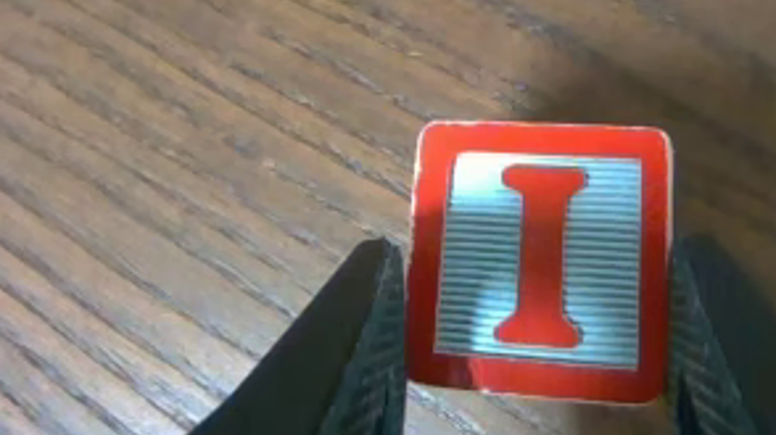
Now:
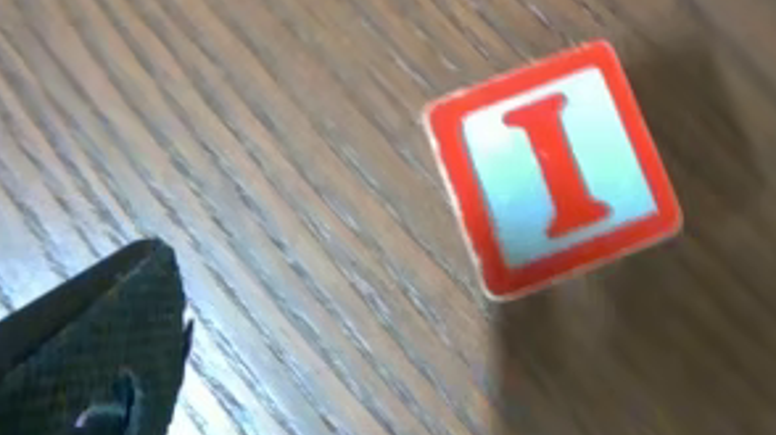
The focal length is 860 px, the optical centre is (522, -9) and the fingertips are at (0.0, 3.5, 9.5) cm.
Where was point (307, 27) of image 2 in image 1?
[59, 146]
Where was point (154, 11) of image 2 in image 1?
out of view
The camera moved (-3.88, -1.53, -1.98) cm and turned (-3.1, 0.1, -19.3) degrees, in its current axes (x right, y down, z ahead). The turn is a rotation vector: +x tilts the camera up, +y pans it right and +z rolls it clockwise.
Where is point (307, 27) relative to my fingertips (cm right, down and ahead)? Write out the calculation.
Same point in image 1: (59, 146)
Lens distortion: small
Without the rotation = (59, 146) rotated by (3.1, -0.1, 19.3) degrees = (41, -62)
Shift in x = 41 - 307 = -266 px
Pixels from centre = 41 - 522 = -481 px
Depth = (focal length · move right - pixels from centre · move ahead) / shift = (860 · (-3.88) - (-481) · (-1.98)) / (-266) = (-3336.8 - 952.38) / (-266) = -4289.18 / (-266) = 16.1 cm
Right of the camera = (x - centre x) · depth / focal length = (307 - 522) · 16.1 / 860 = -4.0 cm
Down from the camera = (y - centre y) · depth / focal length = (27 - (-9)) · 16.1 / 860 = 0.7 cm
From the fingertips = (right, down, depth) - fingertips = (-4.0, 0.7, 16.1) - (0.0, 3.5, 9.5) = (-4.0, -2.8, 6.6) cm
Between the fingers? no
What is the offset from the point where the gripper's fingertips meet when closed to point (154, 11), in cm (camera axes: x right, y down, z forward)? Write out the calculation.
Same point in image 1: out of view, so can't triangulate
Depth by eye ≈ 16.2 cm
Right of the camera = (x - centre x) · depth / focal length = (154 - 522) · 16.2 / 860 = -6.9 cm
Down from the camera = (y - centre y) · depth / focal length = (11 - (-9)) · 16.2 / 860 = 0.4 cm
From the fingertips = (right, down, depth) - fingertips = (-6.9, 0.4, 16.2) - (0.0, 3.5, 9.5) = (-6.9, -3.1, 6.7) cm
Between the fingers? no
